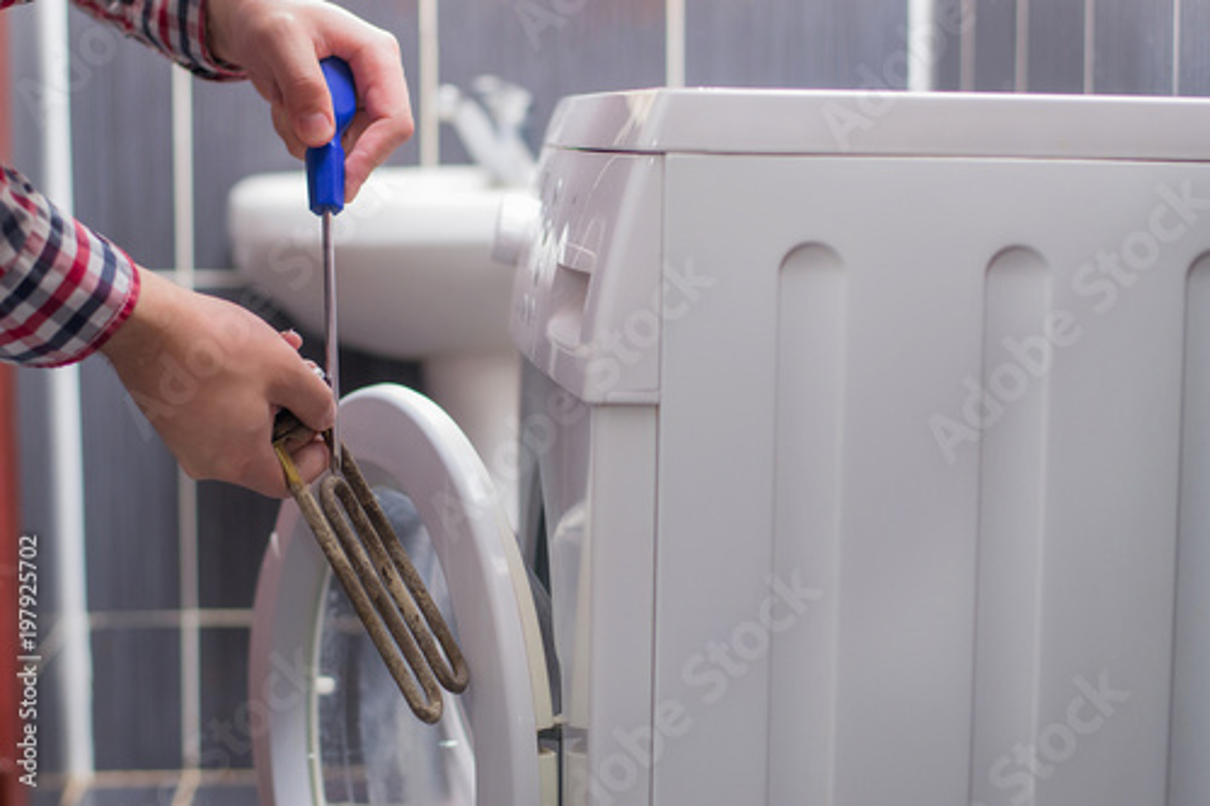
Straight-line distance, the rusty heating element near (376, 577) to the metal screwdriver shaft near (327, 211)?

Roughly 198 mm.

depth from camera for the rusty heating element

Roughly 1139 mm.

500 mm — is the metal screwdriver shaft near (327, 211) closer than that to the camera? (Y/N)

N.

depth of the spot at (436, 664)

Roughly 1140 mm.

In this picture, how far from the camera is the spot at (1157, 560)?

Roughly 1090 mm.

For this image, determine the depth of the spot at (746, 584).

Roughly 1075 mm.

